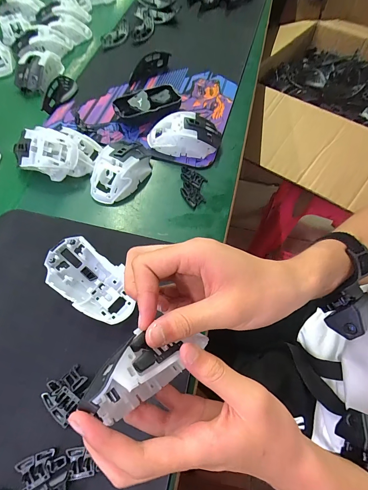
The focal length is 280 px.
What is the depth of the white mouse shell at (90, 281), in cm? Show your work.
Endpoints: (48, 252), (133, 311)
Actual size: about 12.3 cm
Size in pixels = sqrt((133 - 48)^2 + (311 - 252)^2) = 103 px
Depth = focal length * actual size / size in pixels = 280 * 12.3 / 103 = 33.4 cm
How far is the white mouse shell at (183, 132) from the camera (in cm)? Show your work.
Endpoints: (148, 133), (221, 140)
Actual size: about 11.8 cm
Size in pixels = sqrt((221 - 148)^2 + (140 - 133)^2) = 73 px
Depth = focal length * actual size / size in pixels = 280 * 11.8 / 73 = 45.3 cm
